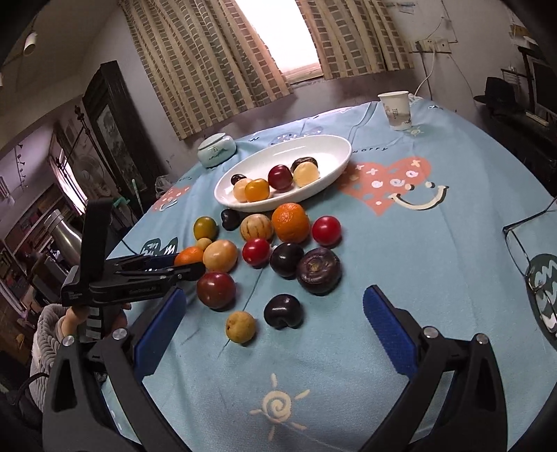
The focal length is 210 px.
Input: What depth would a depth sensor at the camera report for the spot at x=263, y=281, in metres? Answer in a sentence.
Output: That's 0.22 m.
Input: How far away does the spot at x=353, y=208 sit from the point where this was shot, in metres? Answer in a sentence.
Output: The camera is 0.25 m from the spot at x=353, y=208.
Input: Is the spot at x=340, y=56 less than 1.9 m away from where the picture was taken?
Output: Yep.
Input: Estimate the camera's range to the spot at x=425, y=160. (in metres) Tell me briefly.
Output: Estimated at 0.26 m.
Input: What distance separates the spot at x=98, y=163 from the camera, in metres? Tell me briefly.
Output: 1.59 m, roughly.
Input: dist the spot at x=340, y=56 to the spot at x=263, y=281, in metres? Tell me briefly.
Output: roughly 1.09 m
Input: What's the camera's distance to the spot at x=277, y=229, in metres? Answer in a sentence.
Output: The spot at x=277, y=229 sits about 0.23 m away.
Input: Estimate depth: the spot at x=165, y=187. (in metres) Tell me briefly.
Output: Looks like 1.26 m.
